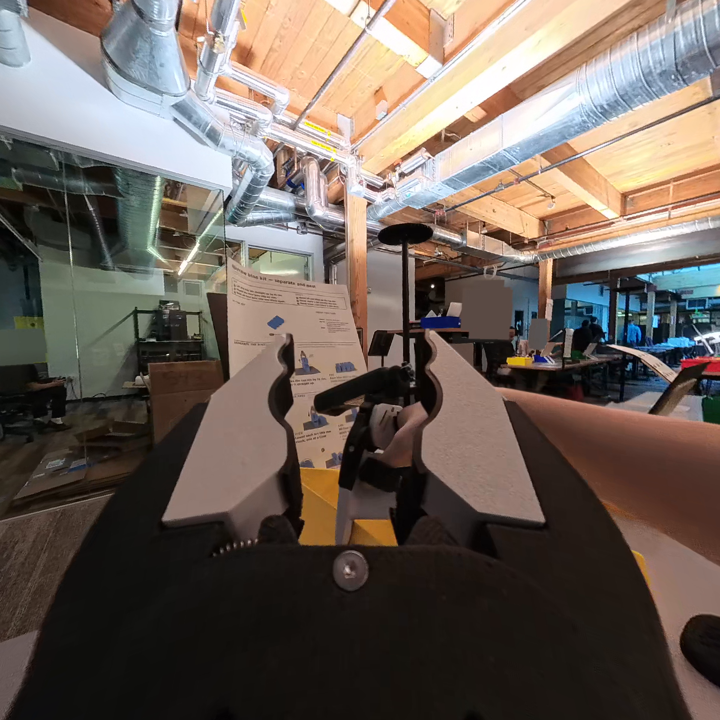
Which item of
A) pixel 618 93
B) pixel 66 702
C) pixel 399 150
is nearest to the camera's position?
pixel 66 702

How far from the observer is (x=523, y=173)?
4.134 meters

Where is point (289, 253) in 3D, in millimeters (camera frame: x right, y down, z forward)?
(-1001, -1513, 4300)

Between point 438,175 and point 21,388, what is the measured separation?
209.68 inches

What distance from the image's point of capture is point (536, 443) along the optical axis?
77mm

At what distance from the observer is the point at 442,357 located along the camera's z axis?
112 mm

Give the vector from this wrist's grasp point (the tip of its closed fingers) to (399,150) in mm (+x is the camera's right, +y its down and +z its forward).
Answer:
(368, -1951, 2682)

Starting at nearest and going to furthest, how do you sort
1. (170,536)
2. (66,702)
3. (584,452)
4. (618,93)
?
1. (66,702)
2. (170,536)
3. (584,452)
4. (618,93)

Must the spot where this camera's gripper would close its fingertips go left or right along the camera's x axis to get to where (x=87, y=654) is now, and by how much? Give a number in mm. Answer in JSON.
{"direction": "left", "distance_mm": 40}

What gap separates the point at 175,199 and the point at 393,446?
451.0 cm

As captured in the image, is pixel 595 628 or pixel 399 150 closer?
pixel 595 628

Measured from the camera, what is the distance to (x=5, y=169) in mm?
2819

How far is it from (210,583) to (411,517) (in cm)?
19.5

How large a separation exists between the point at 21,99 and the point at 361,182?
2.395 meters

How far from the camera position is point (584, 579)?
0.171ft

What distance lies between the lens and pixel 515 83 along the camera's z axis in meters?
2.770

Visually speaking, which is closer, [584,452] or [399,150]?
[584,452]

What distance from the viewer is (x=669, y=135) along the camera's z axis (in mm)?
3493

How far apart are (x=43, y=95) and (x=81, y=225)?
154.42 inches

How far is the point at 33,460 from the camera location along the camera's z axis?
9.565 ft

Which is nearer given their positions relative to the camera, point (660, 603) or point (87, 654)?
point (87, 654)

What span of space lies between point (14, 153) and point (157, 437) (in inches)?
104.44

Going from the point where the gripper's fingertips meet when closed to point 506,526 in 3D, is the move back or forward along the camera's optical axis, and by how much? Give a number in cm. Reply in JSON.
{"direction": "back", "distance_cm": 9.2}

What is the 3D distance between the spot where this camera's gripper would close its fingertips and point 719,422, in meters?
2.357

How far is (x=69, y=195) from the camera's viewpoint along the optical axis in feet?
13.123

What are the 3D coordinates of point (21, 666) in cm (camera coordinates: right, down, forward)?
(-43.0, 39.0, 38.4)

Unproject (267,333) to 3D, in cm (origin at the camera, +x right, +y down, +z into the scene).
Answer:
(-16.8, -4.8, 55.3)
